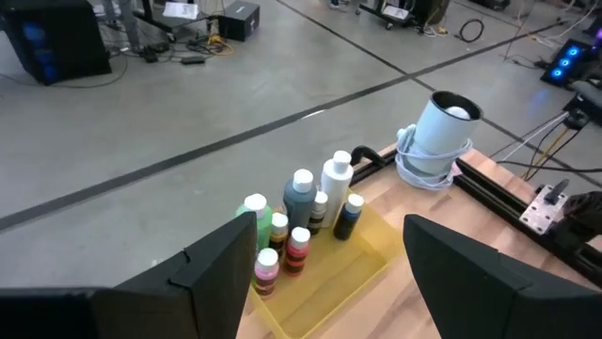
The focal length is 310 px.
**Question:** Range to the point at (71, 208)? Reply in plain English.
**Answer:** Looking through the camera, the point at (71, 208) is about 1.46 m away.

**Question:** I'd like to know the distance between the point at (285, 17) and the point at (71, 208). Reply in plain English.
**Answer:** Going straight from the point at (285, 17) to the point at (71, 208) covers 3.14 m.

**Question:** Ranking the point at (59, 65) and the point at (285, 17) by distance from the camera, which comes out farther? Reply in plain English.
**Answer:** Checking the point at (59, 65) against the point at (285, 17), the farther from the camera turns out to be the point at (285, 17).

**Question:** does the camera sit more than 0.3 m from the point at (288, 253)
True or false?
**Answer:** True.

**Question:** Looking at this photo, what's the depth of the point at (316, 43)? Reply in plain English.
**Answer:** In camera coordinates, the point at (316, 43) has a depth of 3.24 m.

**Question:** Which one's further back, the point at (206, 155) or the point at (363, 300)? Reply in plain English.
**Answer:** As for the point at (206, 155) and the point at (363, 300), the farther away is the point at (206, 155).

